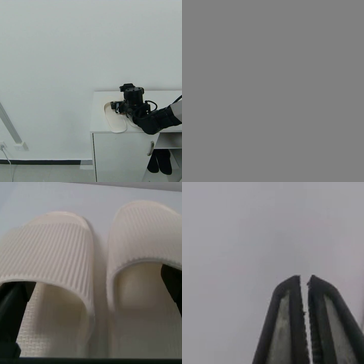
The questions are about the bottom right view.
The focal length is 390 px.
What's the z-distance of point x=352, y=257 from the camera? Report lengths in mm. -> 658 mm
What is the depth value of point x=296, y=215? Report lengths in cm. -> 61.0 cm
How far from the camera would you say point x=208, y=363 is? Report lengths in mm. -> 793 mm
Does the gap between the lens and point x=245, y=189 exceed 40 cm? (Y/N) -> Y
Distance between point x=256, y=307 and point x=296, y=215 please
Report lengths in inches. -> 7.6 in
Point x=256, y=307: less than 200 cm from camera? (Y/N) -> Y
